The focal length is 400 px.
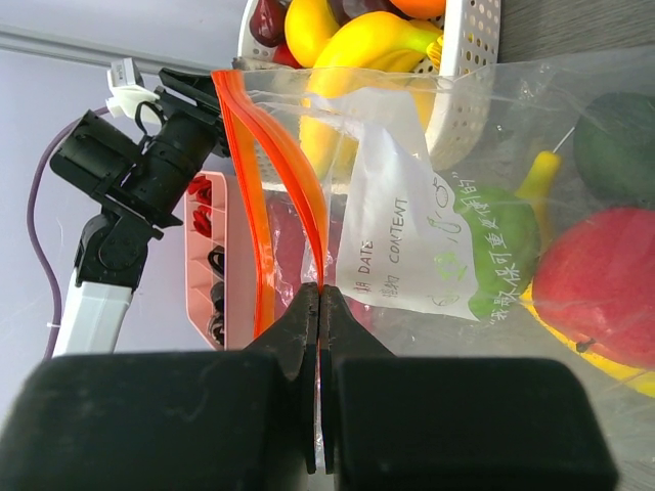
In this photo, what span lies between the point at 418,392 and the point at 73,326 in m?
0.45

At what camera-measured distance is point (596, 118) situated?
0.25 metres

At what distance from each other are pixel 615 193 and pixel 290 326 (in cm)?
23.2

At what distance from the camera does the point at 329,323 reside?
0.10m

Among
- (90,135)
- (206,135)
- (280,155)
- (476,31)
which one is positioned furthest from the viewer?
(206,135)

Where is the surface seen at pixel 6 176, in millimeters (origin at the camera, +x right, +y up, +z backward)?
(-525, 112, -646)

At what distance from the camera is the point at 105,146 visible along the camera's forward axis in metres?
0.38

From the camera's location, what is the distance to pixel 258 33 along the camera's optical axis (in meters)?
0.48

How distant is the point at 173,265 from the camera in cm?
81.1

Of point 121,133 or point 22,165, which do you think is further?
point 22,165

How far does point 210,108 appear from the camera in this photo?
0.42 m

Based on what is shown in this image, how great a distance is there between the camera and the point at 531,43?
29.2 cm

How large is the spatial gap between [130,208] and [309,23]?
26.9 cm

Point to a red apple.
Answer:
[599, 281]

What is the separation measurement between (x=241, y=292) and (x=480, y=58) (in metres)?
0.47

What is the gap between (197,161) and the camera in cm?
43.3

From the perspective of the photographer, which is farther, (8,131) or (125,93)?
(8,131)

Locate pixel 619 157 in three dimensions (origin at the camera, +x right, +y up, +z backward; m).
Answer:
(0.176, 0.053, -0.240)
